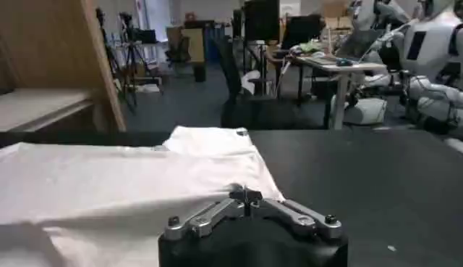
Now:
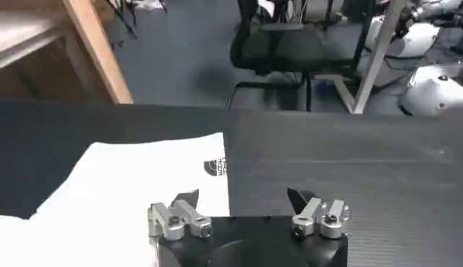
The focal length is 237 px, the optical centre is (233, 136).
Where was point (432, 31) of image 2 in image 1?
[382, 104]
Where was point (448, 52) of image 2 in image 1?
[400, 120]
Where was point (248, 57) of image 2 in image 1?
[235, 122]
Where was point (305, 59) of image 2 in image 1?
[281, 122]
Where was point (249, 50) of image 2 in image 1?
[236, 117]
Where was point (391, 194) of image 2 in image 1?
[317, 158]
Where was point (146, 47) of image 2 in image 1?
[144, 121]
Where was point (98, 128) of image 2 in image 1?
[145, 142]
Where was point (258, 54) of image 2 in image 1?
[243, 119]
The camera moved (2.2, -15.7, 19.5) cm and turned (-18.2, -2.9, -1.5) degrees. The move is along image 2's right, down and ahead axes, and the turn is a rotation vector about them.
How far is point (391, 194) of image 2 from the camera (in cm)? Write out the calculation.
Same point in image 1: (317, 158)
Lens distortion: small
With the camera's turn undone = (317, 158) rotated by (18.2, 2.9, 1.5) degrees = (333, 84)
Shift in y = 84 - 194 = -110 px
Pixels from centre = 84 - 136 = -52 px
Depth = (focal length × move down - pixels from centre × move ahead) / shift = (237 × (-15.7) - (-52) × 19.5) / (-110) = (-3720.9 - (-1014)) / (-110) = -2706.9 / (-110) = 24.6 cm
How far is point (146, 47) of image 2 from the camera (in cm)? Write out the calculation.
Same point in image 1: (144, 121)
Lens distortion: small
With the camera's turn undone = (144, 121) rotated by (18.2, 2.9, 1.5) degrees = (153, 40)
Shift in x = 153 - 146 = 7 px, too small to triangulate
Estimated depth ≈ 281.1 cm
